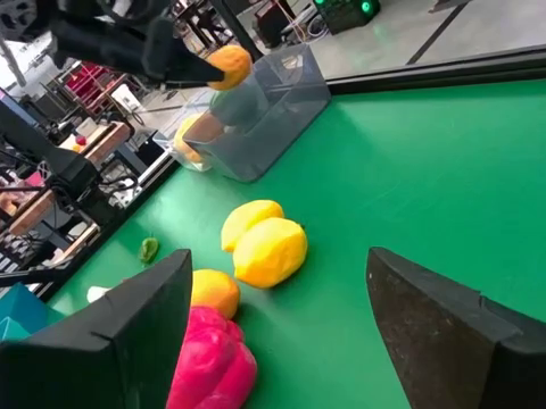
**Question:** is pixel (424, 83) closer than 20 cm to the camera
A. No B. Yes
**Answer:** A

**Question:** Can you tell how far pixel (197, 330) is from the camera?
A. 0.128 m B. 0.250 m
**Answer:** B

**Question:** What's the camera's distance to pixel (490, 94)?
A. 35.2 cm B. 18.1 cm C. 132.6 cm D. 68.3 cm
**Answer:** A

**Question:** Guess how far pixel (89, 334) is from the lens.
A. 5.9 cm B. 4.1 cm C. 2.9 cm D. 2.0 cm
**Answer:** A

